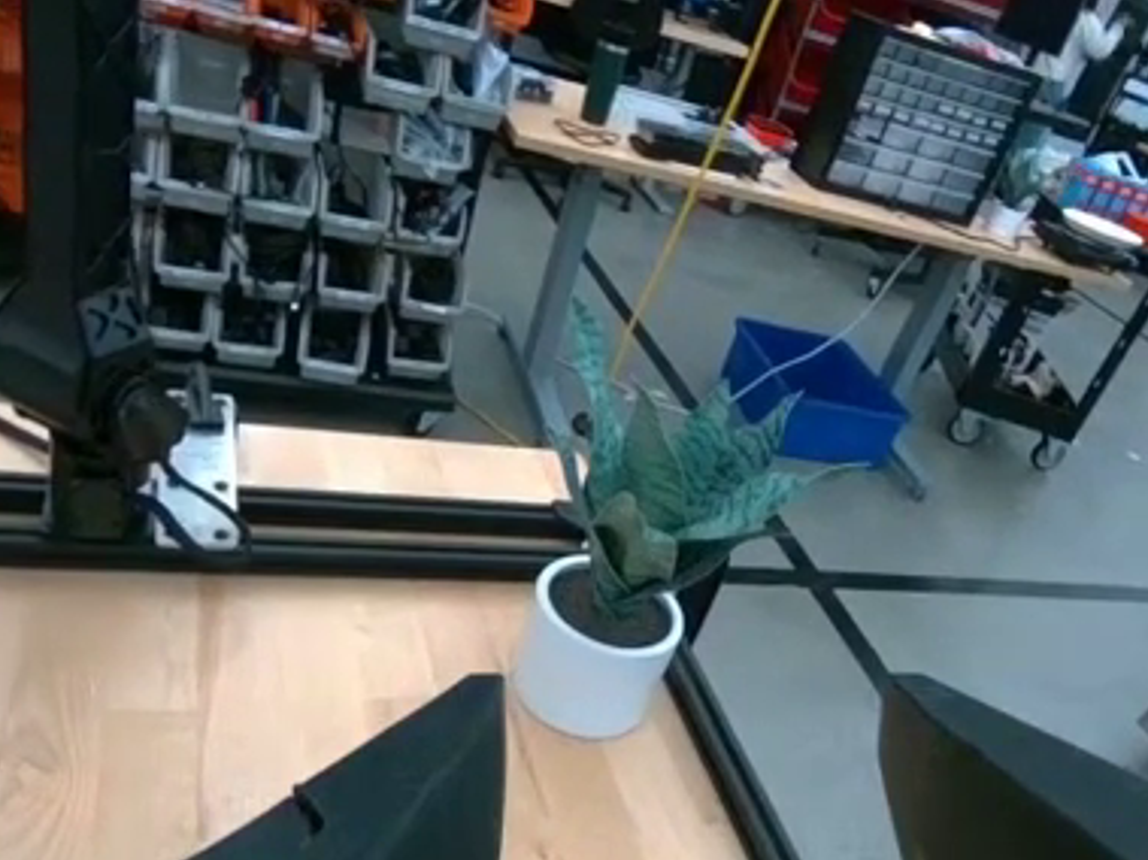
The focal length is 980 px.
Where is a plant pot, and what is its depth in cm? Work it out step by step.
Position in the image: (580, 679)
Edges: (527, 621), (656, 682)
Apparent span = √((656 − 527)² + (682 − 621)²) = 143 px
Actual span ≈ 8.7 cm
Depth = focal length × actual span / apparent span = 980 × 8.7 / 143 = 59.6 cm
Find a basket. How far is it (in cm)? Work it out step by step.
Position in the image: (849, 416)
Edges: (724, 375), (903, 420)
Apparent span = √((903 − 724)² + (420 − 375)²) = 185 px
Actual span ≈ 57.6 cm
Depth = focal length × actual span / apparent span = 980 × 57.6 / 185 = 305.1 cm
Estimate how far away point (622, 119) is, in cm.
235.7
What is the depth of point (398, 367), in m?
2.382
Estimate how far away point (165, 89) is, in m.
1.912
